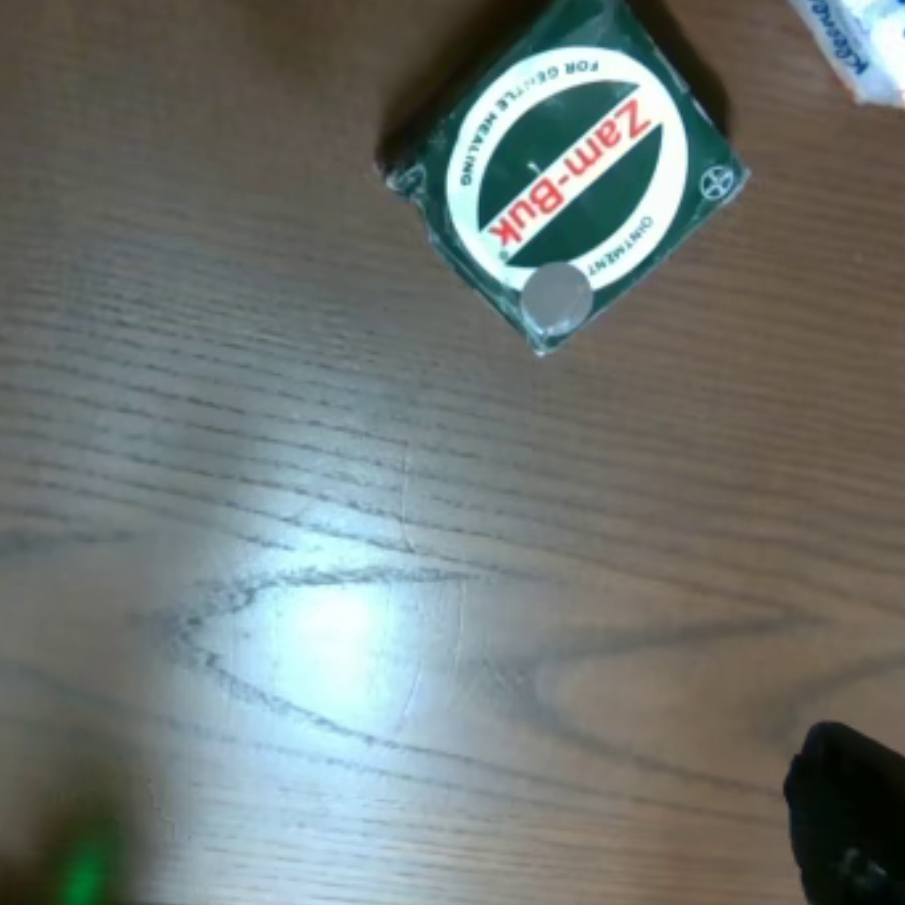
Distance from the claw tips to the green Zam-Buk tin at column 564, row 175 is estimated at fifteen centimetres.
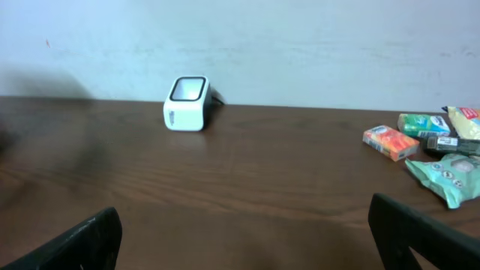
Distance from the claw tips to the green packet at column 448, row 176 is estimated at thirty-seven centimetres.
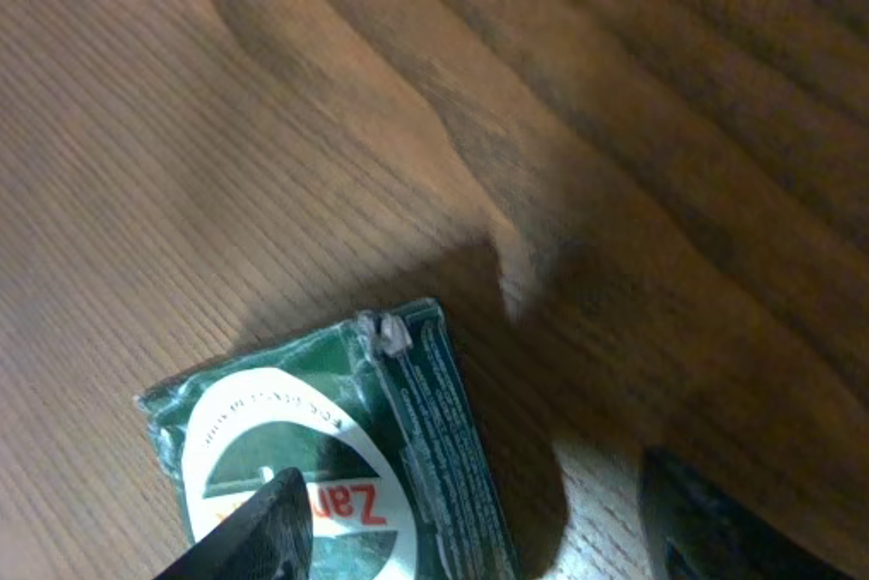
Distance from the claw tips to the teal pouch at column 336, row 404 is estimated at three centimetres.
